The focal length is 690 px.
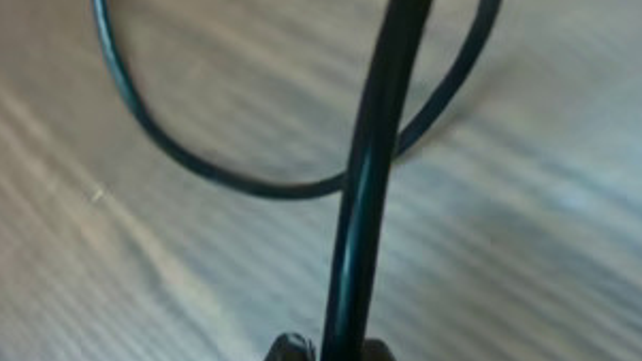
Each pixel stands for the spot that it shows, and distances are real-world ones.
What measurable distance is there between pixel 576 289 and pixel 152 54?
16.6cm

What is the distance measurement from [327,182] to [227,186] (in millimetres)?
36

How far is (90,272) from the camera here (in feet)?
0.84

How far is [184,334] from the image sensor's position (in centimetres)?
24.9

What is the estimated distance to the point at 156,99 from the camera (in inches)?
9.91

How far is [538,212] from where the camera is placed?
0.723 feet

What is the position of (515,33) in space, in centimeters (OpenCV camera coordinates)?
(6.4, -4.8, 22.2)

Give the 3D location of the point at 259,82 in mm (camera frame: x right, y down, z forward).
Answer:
(-21, -35, 242)

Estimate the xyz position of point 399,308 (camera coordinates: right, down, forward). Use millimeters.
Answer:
(26, 41, 231)

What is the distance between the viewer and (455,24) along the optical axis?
22.6cm

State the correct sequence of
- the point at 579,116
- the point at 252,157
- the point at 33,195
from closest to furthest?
the point at 579,116 < the point at 252,157 < the point at 33,195

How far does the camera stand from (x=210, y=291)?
24.7cm

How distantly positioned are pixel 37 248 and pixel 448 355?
0.504 ft

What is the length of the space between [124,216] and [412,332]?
110mm

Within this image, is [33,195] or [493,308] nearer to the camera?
[493,308]

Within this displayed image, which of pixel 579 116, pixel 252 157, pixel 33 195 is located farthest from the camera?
pixel 33 195

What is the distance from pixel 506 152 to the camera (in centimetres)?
22.3

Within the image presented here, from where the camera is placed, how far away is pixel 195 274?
0.25 m

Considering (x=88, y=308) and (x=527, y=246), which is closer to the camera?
(x=527, y=246)

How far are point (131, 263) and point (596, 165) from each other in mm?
163

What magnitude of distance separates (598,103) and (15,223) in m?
0.21

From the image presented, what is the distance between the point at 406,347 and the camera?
23.0 centimetres

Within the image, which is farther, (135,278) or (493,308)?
(135,278)
